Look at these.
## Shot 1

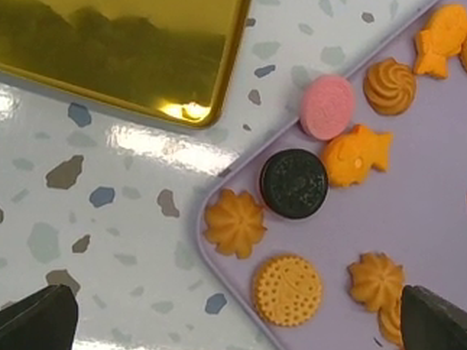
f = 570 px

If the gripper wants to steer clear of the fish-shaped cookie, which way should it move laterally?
left
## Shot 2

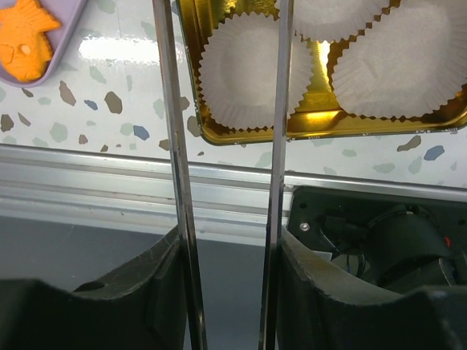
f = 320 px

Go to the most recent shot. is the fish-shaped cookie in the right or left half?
left
